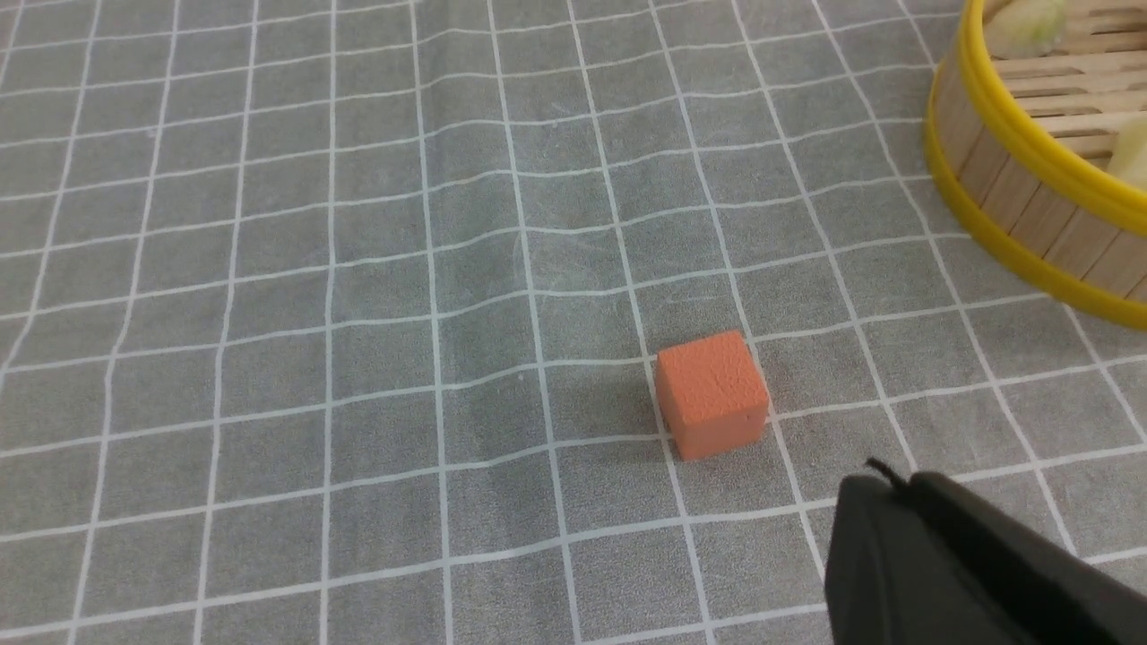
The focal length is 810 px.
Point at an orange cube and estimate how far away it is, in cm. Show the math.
Position in the image: (711, 383)
Edges: (695, 340), (729, 449)
Apparent span = √((729 − 695)² + (449 − 340)²) = 114 px
Real span ≈ 4.7 cm
Depth = focal length × real span ÷ apparent span = 810 × 4.7 ÷ 114 = 33.4 cm
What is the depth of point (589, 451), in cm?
33.6
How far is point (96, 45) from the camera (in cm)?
49.8
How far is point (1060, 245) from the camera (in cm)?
35.0
